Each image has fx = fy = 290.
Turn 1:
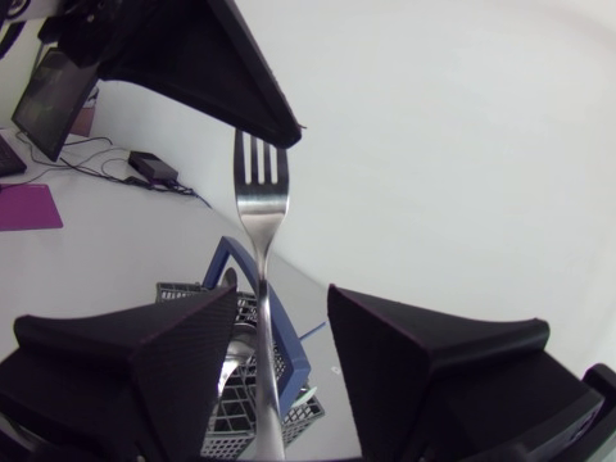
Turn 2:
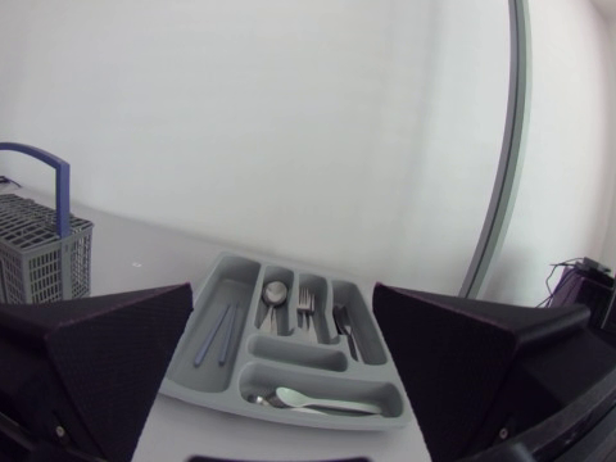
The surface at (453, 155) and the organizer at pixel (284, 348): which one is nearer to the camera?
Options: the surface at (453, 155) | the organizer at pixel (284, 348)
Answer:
the organizer at pixel (284, 348)
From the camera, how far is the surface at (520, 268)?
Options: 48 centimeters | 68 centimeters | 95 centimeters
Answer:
95 centimeters
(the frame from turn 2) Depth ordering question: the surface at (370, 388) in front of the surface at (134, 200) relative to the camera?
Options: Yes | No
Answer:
Yes
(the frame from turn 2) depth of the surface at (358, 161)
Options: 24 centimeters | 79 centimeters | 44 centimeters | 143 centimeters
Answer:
79 centimeters
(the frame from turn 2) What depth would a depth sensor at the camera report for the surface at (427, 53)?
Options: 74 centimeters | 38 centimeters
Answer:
74 centimeters
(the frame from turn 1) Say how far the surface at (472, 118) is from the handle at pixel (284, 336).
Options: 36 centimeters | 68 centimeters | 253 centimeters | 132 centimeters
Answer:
68 centimeters
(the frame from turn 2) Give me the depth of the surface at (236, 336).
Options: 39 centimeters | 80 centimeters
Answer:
39 centimeters
